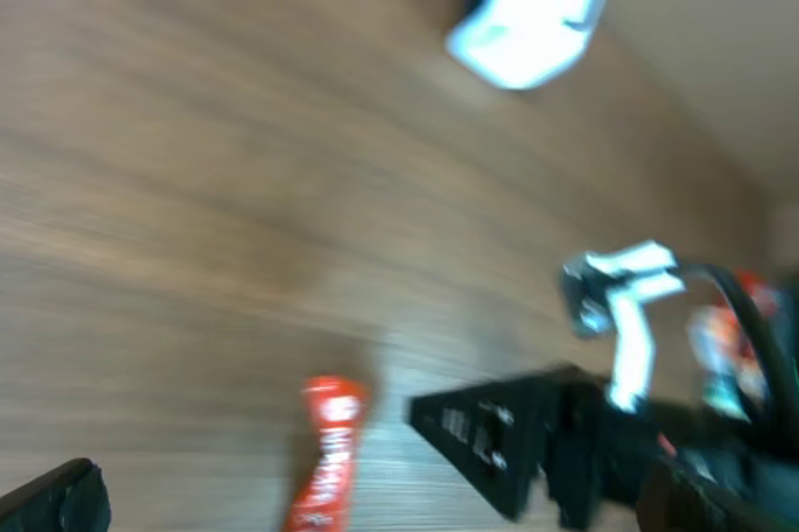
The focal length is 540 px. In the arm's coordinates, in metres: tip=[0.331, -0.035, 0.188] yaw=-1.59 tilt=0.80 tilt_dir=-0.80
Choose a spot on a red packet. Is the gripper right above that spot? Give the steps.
Red packet: pixel (315, 526)
Where the gripper would land: (122, 390)
Gap right in the picture ≈ 0.110 m
Gap up in the picture ≈ -0.085 m
Picture right, in the arm's axes = (cos(yaw), sin(yaw)) = (cos(-1.59), sin(-1.59)) = (-0.019, -1.000)
Picture up, in the arm's axes = (-sin(yaw), cos(yaw)) = (1.000, -0.019)
Move = gap right × picture right + gap up × picture up = 0.110 × (-0.019, -1.000) + (-0.085) × (1.000, -0.019) = (-0.087, -0.108) m
Goal = tip + move = (0.331, -0.035) + (-0.087, -0.108) = (0.244, -0.143) m
Length of the move = √((-0.087)² + (-0.108)²) = 0.139 m
Lined up (within 0.02 m)? 0.139 ≥ 0.02, so no
